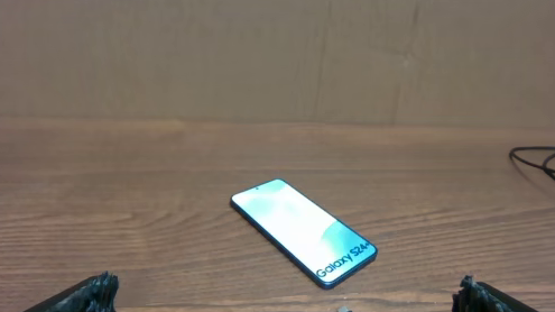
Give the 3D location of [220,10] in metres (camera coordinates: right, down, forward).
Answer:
(-0.084, -0.214, 0.548)

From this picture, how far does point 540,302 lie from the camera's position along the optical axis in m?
0.311

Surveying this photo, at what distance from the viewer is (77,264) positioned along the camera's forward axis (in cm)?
32.0

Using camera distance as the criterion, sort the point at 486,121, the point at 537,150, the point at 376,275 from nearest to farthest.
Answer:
the point at 376,275
the point at 537,150
the point at 486,121

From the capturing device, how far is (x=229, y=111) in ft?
2.030

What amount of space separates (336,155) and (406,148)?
0.404 ft

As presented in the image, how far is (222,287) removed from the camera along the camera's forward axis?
12.06 inches

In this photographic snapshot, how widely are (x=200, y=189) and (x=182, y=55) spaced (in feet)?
0.797

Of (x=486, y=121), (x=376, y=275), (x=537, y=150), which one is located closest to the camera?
(x=376, y=275)

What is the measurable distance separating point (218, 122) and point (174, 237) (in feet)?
0.932

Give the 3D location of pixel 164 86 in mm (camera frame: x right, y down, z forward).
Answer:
(-179, -109, 589)

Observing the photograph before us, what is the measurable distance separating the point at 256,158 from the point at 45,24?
1.169 ft

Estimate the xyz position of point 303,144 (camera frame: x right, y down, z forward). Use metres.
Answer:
(0.040, -0.018, 0.562)

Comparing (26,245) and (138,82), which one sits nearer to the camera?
(26,245)

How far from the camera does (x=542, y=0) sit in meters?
0.593

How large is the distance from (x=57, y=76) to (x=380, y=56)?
1.667ft

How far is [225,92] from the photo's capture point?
60.4cm

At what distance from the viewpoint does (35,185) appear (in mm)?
420

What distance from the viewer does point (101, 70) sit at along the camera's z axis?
567mm

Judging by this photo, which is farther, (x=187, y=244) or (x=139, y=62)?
(x=139, y=62)

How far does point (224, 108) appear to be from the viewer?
0.616 meters

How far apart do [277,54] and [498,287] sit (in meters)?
0.436

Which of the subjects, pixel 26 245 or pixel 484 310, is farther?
pixel 26 245
